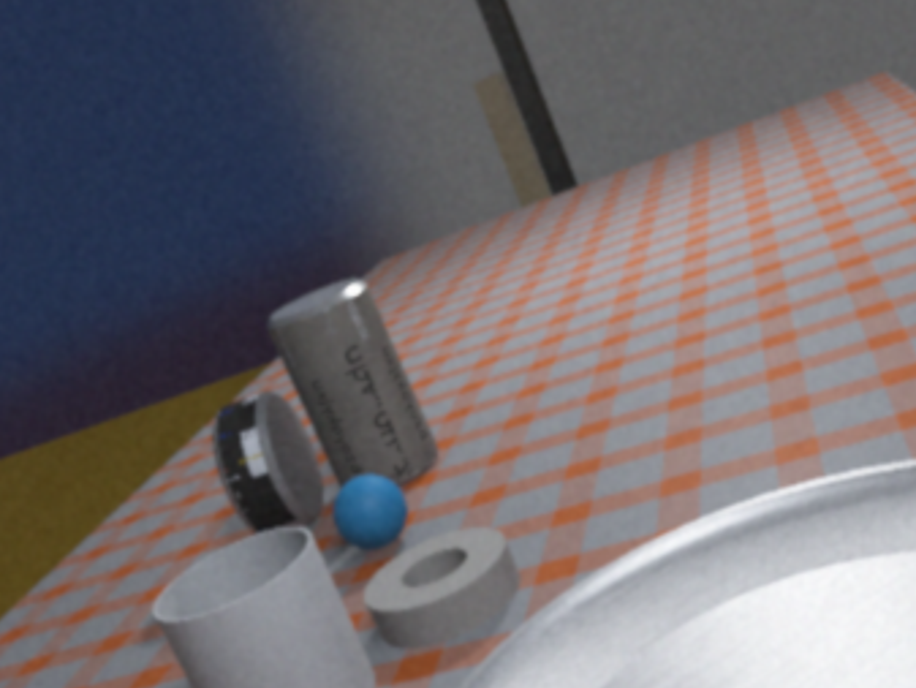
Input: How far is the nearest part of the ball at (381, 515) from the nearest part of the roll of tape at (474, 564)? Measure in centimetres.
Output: 5.3 cm
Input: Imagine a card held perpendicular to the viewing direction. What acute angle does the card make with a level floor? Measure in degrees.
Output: 77°
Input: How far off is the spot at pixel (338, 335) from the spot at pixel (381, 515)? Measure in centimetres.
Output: 12.5 cm
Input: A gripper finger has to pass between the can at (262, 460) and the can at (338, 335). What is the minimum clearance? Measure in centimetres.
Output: 0.9 cm
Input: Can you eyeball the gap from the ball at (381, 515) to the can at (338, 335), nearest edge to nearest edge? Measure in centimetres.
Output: 5.8 cm
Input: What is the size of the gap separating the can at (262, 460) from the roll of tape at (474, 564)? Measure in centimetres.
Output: 13.7 cm
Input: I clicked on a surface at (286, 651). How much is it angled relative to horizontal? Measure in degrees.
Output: 89°
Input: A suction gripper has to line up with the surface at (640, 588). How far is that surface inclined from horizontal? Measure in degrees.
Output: 23°
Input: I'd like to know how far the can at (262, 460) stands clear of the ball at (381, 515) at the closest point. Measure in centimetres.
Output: 4.9 cm
